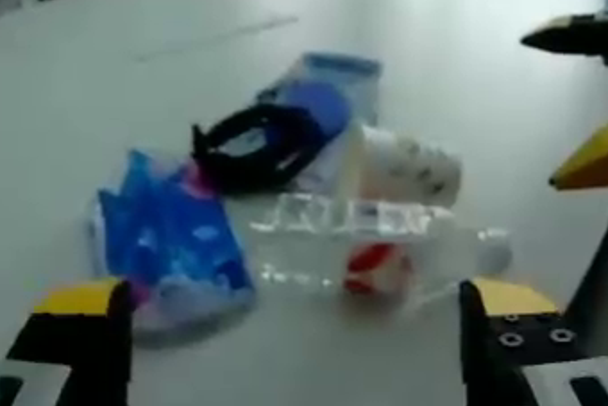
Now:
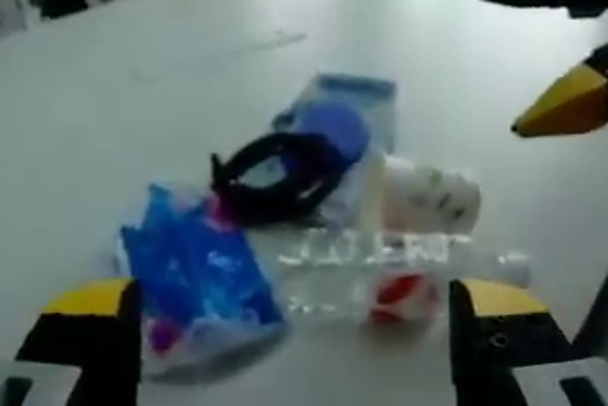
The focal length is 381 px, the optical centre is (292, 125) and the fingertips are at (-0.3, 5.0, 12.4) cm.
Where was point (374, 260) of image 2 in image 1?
[347, 228]
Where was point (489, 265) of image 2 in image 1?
[468, 241]
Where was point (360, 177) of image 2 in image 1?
[339, 150]
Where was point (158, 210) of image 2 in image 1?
[137, 176]
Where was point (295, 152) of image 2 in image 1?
[277, 125]
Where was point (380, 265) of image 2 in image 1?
[352, 233]
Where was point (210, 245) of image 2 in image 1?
[188, 214]
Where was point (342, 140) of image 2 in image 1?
[324, 115]
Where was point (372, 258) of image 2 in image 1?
[346, 226]
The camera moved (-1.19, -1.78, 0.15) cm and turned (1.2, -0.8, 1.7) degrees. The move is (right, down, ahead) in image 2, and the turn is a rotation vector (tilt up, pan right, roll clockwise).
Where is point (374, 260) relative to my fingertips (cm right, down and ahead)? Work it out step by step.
In image 1: (347, 228)
Lens distortion: too large to triangulate
Estimated depth ≈ 21.6 cm
Right of the camera ≈ 5.0 cm
Down from the camera ≈ 8.1 cm
Offset = (right, down, depth) - fingertips = (5.0, 8.1, 21.6) - (-0.3, 5.0, 12.4) = (5.3, 3.1, 9.2) cm
Between the fingers? no
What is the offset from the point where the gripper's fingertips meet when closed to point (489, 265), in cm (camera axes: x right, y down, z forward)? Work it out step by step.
In image 1: (468, 241)
Lens distortion: too large to triangulate
Estimated depth ≈ 21.9 cm
Right of the camera ≈ 13.3 cm
Down from the camera ≈ 9.4 cm
Offset = (right, down, depth) - fingertips = (13.3, 9.4, 21.9) - (-0.3, 5.0, 12.4) = (13.6, 4.4, 9.5) cm
Between the fingers? no
